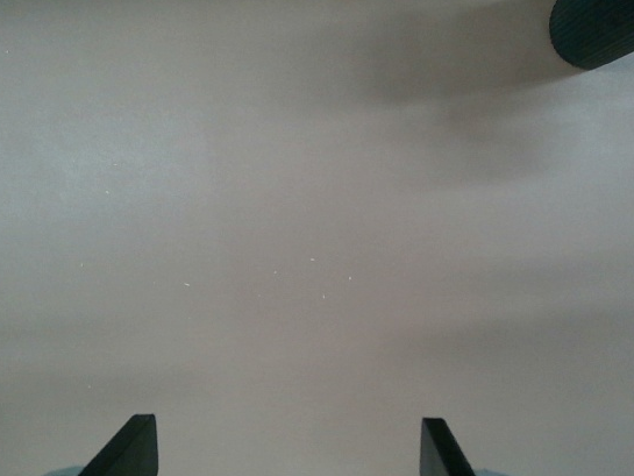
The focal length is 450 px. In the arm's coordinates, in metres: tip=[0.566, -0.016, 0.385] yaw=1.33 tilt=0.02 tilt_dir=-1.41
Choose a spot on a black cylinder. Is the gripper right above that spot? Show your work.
Black cylinder: pixel (600, 21)
Spot straight below the gripper: (317, 275)
Offset right in the picture ≈ 0.255 m
Offset up in the picture ≈ 0.242 m
Picture right, in the arm's axes = (cos(yaw), sin(yaw)) = (cos(1.33), sin(1.33)) = (0.238, 0.971)
Picture up, in the arm's axes = (-sin(yaw), cos(yaw)) = (-0.971, 0.238)
Move = offset right · picture right + offset up · picture up = 0.255 · (0.238, 0.971) + 0.242 · (-0.971, 0.238) = (-0.174, 0.305) m
Goal = tip + move = (0.566, -0.016) + (-0.174, 0.305) = (0.392, 0.289) m
Length of the move = √((-0.174)² + 0.305²) = 0.351 m
Lined up (within 0.02 m)? 0.351 ≥ 0.02, so no
